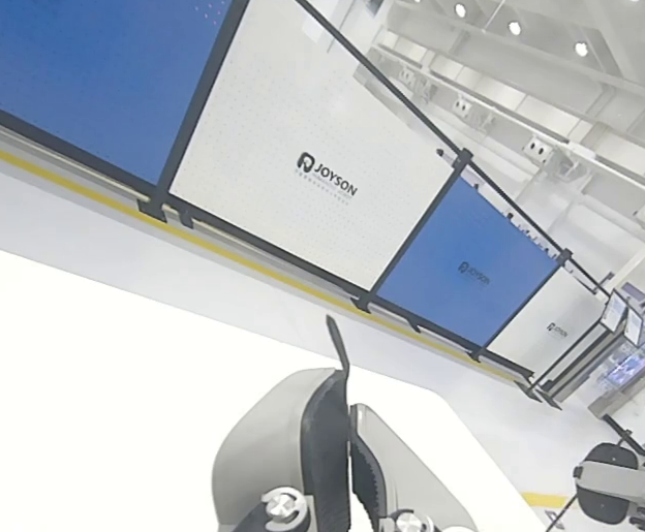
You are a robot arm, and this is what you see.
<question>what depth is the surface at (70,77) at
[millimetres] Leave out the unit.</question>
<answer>1982</answer>
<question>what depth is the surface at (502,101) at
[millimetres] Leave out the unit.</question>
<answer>6024</answer>
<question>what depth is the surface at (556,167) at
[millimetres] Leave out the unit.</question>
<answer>5297</answer>
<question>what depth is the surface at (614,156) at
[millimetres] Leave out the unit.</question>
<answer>5156</answer>
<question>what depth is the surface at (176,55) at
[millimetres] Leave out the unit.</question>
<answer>2026</answer>
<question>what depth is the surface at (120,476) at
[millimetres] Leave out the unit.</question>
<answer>289</answer>
